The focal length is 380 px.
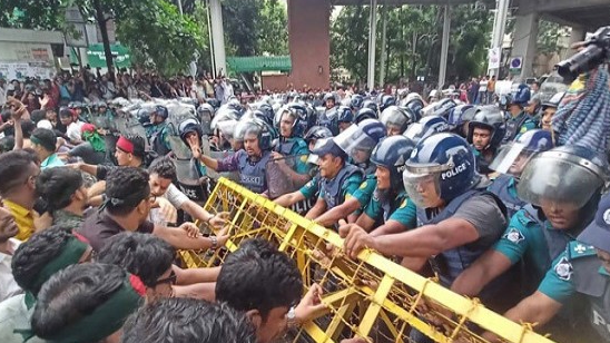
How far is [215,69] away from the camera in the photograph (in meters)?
18.7

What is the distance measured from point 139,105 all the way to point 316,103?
5579 mm

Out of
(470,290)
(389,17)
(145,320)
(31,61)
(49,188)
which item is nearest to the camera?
(145,320)

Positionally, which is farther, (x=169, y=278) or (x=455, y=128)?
(x=455, y=128)

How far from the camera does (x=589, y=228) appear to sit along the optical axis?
5.36 ft

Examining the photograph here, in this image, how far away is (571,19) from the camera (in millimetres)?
23992

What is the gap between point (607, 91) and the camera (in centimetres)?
336

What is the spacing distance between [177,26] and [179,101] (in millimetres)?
4614

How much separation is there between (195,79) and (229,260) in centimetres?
1679

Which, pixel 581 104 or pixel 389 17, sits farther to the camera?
pixel 389 17

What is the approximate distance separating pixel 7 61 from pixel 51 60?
1.61 m

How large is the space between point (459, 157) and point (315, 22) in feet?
76.9

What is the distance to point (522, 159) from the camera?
319cm

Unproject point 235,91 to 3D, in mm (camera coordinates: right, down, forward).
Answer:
(-3310, -3784, 18388)

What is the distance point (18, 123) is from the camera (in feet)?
16.5

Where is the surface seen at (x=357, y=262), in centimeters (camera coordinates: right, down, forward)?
(30, 51, 214)

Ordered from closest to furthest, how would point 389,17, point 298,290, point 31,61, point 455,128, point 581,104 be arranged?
point 298,290 → point 581,104 → point 455,128 → point 31,61 → point 389,17

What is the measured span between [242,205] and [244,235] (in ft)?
0.95

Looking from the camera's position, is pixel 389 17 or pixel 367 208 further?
pixel 389 17

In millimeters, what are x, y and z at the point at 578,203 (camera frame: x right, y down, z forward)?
(1446, 168, 2026)

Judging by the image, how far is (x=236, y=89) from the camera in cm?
1908

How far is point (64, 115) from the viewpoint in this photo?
7.50 meters

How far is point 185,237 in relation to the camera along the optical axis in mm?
2880
